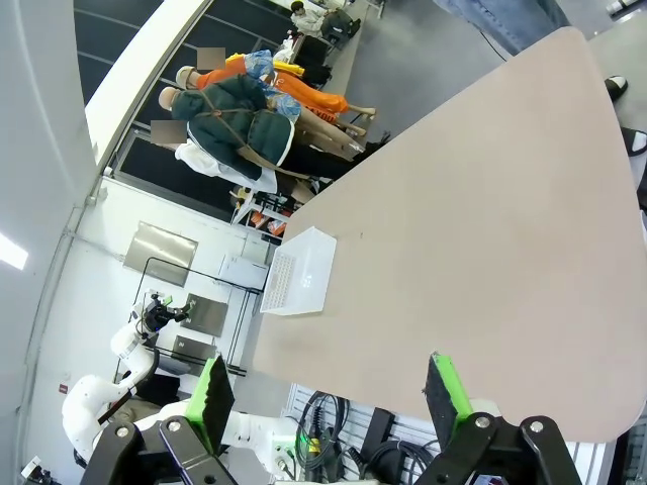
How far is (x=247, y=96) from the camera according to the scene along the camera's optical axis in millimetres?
2233

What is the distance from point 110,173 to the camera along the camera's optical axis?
13.212ft

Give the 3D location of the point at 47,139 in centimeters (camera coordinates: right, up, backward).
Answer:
(-222.9, 92.2, -224.2)

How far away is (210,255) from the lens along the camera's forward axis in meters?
4.448

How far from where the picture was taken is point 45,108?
2002 mm

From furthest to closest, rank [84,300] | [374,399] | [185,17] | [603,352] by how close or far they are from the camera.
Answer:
1. [185,17]
2. [84,300]
3. [374,399]
4. [603,352]

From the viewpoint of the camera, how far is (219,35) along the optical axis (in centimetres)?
484.4

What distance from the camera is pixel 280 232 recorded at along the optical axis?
12.618ft

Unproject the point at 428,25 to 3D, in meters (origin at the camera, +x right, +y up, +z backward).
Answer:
(0.961, 2.138, -2.873)

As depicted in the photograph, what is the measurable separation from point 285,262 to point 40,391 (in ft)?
13.314

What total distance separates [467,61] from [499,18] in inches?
66.83

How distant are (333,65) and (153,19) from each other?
9.634ft

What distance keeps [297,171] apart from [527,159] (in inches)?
81.97

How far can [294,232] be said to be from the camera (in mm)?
1286

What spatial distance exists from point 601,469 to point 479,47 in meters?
2.539

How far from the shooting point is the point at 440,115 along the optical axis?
0.692m

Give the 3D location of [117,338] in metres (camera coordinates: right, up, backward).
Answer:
(-0.710, -0.288, -1.099)

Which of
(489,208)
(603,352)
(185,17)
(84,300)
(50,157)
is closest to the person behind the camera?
(603,352)

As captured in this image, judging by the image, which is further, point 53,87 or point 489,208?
point 53,87

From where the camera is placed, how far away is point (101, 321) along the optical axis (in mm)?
3692

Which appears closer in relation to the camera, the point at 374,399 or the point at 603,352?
the point at 603,352

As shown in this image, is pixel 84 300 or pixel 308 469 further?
pixel 84 300

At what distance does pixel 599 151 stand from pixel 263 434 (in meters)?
1.057
